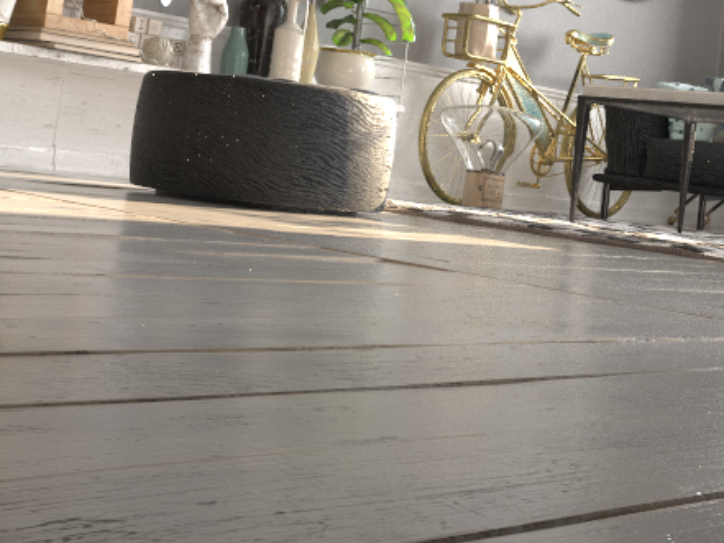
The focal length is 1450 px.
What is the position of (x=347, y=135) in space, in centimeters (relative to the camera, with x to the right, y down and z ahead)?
(-4, -36, 384)

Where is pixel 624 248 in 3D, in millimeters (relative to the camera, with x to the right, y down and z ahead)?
(721, -62, 3994)

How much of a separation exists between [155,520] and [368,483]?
0.47 feet

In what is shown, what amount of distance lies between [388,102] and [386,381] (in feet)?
9.59

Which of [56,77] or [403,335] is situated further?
[56,77]

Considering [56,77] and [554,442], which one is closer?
[554,442]

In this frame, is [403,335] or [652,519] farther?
[403,335]

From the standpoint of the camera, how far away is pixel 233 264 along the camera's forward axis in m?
2.04

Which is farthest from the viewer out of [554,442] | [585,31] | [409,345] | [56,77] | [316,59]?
[585,31]

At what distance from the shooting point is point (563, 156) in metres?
6.72

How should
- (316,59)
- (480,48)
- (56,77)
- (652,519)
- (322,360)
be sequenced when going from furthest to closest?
(480,48), (316,59), (56,77), (322,360), (652,519)

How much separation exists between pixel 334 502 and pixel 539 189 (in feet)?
20.7

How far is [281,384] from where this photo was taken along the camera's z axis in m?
1.05

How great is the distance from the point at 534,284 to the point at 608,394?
1.07 m

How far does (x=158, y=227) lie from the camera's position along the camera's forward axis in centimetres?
263

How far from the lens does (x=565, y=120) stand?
23.1 ft

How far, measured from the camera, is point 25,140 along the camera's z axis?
16.2 feet

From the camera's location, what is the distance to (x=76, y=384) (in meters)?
0.96

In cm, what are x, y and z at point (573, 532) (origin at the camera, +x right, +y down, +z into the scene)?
(10, 12, 72)

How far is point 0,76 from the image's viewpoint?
4833mm

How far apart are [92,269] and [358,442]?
0.90 metres

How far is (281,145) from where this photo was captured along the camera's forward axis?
12.4ft

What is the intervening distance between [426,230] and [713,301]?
141 centimetres
